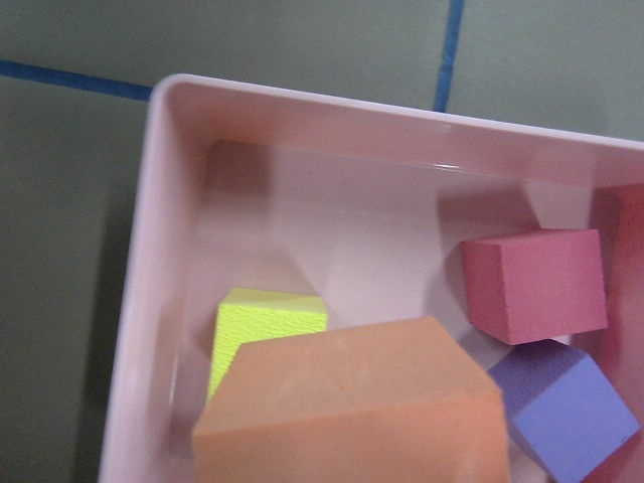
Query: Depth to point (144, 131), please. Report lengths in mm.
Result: 315 mm.
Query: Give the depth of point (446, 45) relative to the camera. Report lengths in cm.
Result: 33.2 cm.
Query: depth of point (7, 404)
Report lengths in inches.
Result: 12.4 in.
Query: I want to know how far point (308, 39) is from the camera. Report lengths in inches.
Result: 12.7 in.
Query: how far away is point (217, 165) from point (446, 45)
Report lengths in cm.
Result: 18.2 cm.
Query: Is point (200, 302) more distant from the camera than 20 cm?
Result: Yes.
